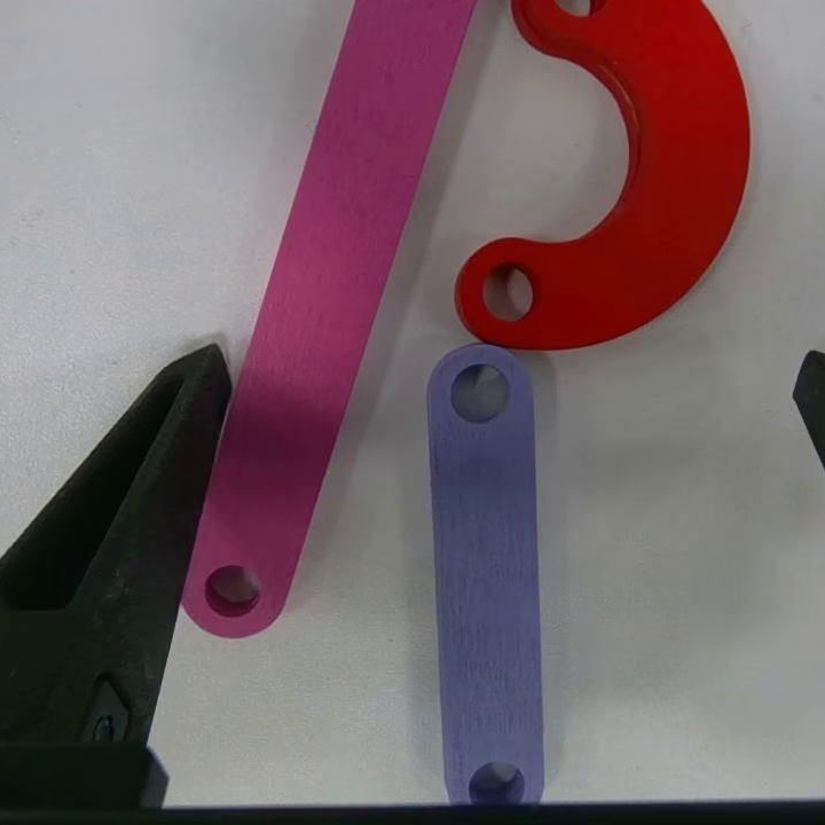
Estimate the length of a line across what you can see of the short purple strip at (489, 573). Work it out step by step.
Actual size ≈ 1.8 cm
Edge pixels: (435, 576), (538, 572)
Size in pixels = √((538 − 435)² + (576 − 572)²) = 103 px
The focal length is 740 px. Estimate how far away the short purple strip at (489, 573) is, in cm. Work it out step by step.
Depth = focal length × actual size / size in pixels = 740 × 1.8 / 103 = 12.9 cm
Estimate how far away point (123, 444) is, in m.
0.10
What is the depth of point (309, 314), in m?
0.12
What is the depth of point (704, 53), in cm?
12.3
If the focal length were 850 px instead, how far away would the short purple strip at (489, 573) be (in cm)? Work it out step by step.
Depth = focal length × actual size / size in pixels = 850 × 1.8 / 103 = 14.9 cm
